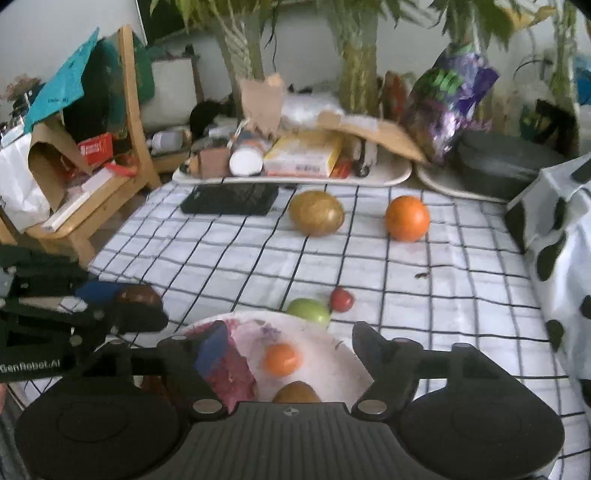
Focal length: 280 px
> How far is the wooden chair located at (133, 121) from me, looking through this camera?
Somewhere near 0.729 meters.
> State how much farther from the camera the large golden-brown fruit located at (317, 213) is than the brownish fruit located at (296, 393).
Roughly 0.140 meters.
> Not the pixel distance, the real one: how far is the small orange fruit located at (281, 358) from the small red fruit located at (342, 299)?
They're about 0.079 meters apart.
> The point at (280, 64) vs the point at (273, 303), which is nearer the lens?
I'd say the point at (273, 303).
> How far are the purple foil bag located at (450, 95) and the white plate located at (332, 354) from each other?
0.393 meters
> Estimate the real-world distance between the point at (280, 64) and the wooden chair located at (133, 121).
approx 0.571 meters
